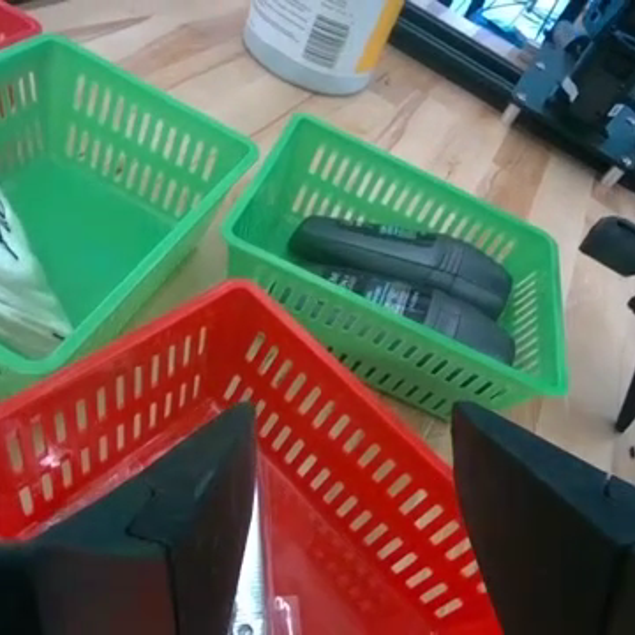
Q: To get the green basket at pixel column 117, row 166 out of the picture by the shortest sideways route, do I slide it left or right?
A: Left.
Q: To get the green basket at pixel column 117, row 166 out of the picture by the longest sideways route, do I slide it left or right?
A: Right.
